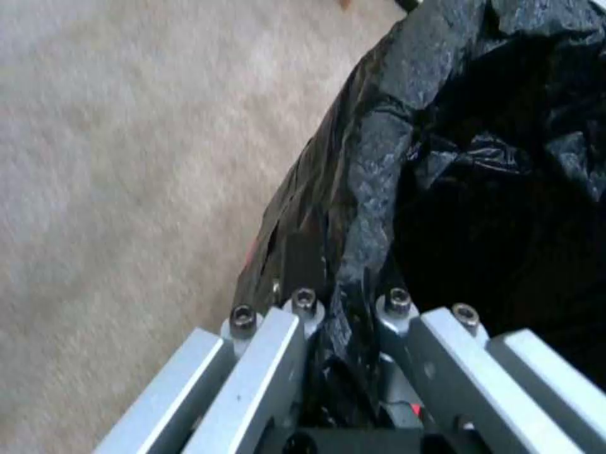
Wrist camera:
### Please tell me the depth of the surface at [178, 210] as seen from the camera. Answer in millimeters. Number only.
390

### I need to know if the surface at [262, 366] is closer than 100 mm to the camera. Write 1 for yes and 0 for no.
1

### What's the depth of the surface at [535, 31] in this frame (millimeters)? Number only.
149

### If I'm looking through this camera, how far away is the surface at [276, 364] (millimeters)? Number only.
73

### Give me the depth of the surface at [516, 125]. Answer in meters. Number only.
0.179

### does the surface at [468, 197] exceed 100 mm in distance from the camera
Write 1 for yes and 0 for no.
1

